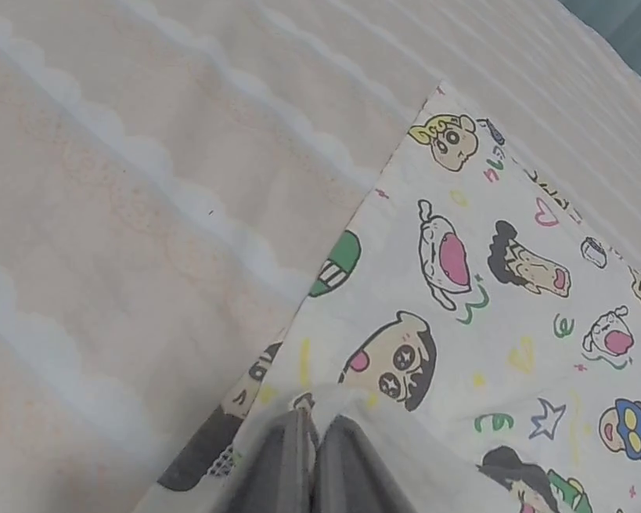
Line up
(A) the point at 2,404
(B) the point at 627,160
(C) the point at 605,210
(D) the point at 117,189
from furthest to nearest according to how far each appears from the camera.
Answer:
(B) the point at 627,160, (C) the point at 605,210, (D) the point at 117,189, (A) the point at 2,404

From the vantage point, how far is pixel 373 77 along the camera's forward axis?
258 mm

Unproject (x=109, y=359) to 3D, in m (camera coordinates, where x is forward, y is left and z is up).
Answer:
(0.119, 0.066, -0.034)

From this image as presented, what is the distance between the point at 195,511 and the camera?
0.106 meters

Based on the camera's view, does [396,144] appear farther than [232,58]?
Yes

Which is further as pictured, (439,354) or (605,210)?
(605,210)

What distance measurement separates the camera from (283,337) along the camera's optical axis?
14.8cm

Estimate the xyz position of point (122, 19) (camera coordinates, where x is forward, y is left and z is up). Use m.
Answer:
(0.185, 0.108, 0.127)

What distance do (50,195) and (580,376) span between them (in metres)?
0.269

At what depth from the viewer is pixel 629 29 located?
1.017 metres

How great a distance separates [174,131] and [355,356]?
122 mm

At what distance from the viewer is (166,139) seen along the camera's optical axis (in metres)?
0.165

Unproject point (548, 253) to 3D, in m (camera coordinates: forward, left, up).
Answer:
(0.239, -0.144, 0.000)

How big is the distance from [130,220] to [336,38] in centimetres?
20.4

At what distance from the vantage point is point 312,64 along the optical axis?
0.773ft

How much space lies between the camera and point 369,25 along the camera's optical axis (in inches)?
11.62

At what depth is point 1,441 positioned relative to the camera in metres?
0.093

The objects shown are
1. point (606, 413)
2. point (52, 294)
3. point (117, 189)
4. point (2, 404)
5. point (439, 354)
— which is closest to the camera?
point (2, 404)

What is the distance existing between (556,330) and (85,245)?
0.772 feet

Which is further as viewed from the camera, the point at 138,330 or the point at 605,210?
the point at 605,210

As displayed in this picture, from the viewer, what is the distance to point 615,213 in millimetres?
343

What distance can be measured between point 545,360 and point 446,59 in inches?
10.38

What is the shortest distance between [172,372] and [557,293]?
21.4 centimetres
